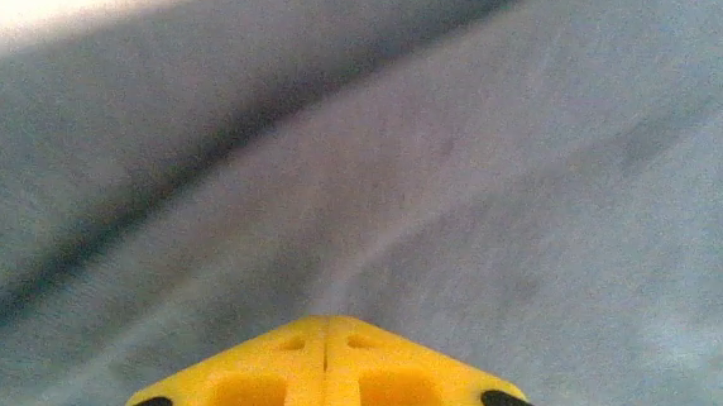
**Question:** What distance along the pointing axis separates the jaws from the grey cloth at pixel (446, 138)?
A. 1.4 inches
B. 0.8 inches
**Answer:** A.

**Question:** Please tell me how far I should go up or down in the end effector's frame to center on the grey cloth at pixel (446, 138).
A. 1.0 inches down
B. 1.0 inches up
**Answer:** B.

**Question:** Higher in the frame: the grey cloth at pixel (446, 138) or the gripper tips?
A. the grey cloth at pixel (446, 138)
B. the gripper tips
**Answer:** A.

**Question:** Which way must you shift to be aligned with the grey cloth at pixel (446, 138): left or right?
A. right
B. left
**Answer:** A.

